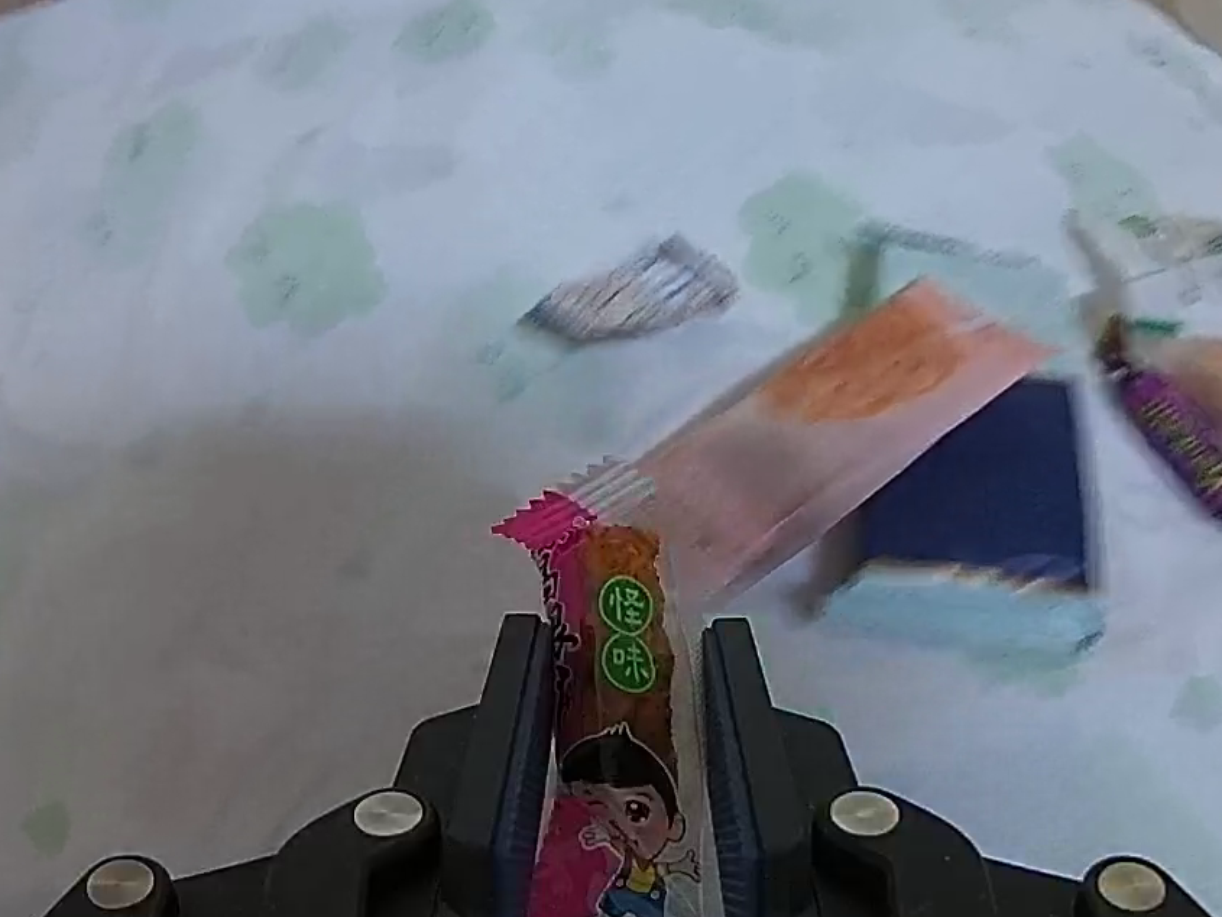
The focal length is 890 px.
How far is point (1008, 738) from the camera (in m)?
0.151
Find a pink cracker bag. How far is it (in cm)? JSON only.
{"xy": [836, 418], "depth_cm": 17.8}
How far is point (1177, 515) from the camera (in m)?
0.184
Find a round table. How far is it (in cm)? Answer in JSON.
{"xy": [55, 447], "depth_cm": 20.3}
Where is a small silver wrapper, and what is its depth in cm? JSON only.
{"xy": [634, 303], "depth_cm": 22.5}
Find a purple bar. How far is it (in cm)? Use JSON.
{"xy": [1205, 454], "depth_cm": 18.6}
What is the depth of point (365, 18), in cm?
37.3
